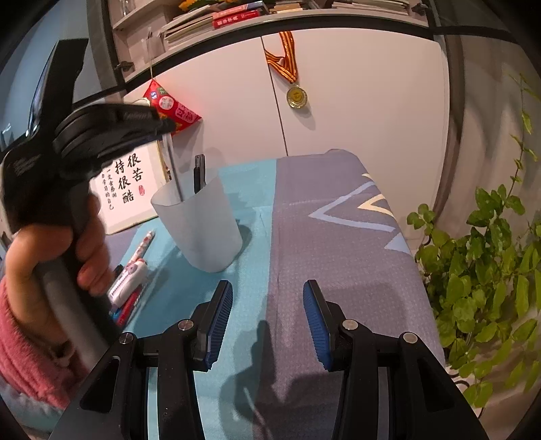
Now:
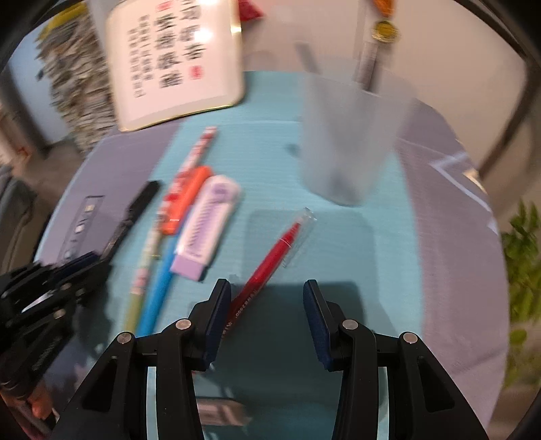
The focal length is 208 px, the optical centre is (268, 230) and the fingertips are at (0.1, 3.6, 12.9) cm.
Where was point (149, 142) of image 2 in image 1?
[118, 243]
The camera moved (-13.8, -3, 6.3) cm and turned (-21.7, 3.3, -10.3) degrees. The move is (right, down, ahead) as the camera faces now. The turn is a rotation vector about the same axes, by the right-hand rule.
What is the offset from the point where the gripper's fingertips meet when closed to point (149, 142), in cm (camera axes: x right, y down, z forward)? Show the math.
Match in image 1: (118, 243)
Lens distortion: too large to triangulate
Depth by eye ~ 21.6 cm
Right of the camera ~ -15.2 cm
Down from the camera ~ -11.2 cm
Offset = (right, down, depth) - fingertips = (-15.2, -11.2, 21.6) - (0.1, 3.6, 12.9) = (-15.3, -14.8, 8.7) cm
Between the fingers? no
